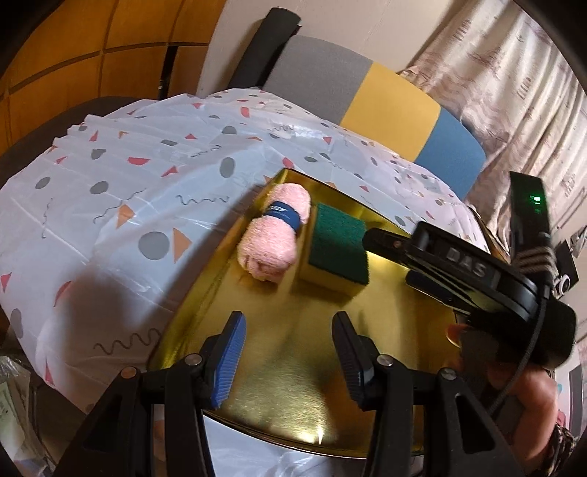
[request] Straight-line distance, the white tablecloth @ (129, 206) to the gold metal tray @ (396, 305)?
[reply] roughly 34.7 cm
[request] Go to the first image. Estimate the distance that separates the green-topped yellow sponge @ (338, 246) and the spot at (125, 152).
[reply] Looks like 34.3 cm.
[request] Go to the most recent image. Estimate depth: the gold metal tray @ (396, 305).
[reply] 26.8 cm or so.
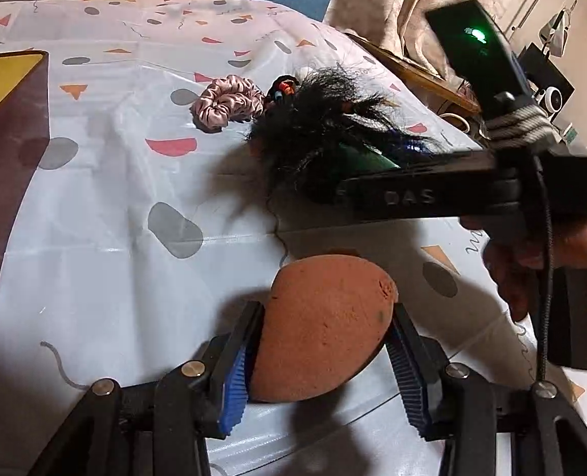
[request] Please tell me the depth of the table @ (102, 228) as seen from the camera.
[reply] The table @ (102, 228) sits about 12.1 cm away.
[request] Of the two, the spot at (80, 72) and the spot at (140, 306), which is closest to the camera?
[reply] It's the spot at (140, 306).
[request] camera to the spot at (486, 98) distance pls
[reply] It's 10.4 cm away.
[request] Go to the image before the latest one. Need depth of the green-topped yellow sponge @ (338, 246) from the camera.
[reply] Looks like 23.7 cm.
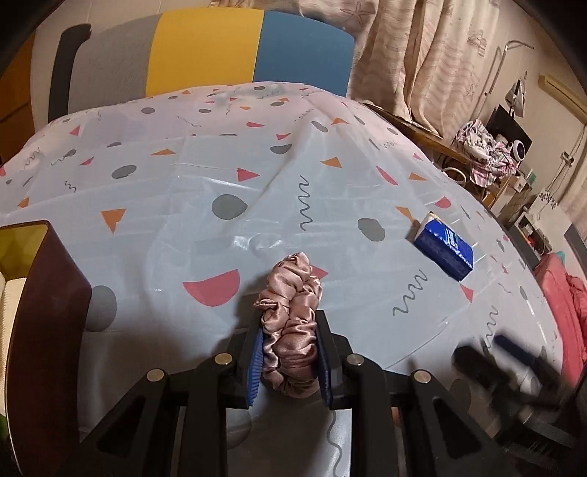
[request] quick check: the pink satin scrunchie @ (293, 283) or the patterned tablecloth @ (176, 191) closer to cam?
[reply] The pink satin scrunchie is nearer the lens.
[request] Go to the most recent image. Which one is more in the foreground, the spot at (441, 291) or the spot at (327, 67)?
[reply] The spot at (441, 291) is in front.
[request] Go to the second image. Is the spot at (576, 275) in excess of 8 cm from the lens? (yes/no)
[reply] yes
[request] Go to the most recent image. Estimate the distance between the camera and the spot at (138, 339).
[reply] 9.5 cm from the camera.
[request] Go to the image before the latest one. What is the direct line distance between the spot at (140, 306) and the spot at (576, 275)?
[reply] My estimate is 20.1 cm.
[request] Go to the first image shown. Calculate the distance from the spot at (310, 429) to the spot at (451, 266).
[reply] approx 15.9 cm
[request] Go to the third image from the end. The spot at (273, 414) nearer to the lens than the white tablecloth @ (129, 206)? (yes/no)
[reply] yes
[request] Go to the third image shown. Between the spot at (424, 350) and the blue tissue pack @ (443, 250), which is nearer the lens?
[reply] Looks like the spot at (424, 350).
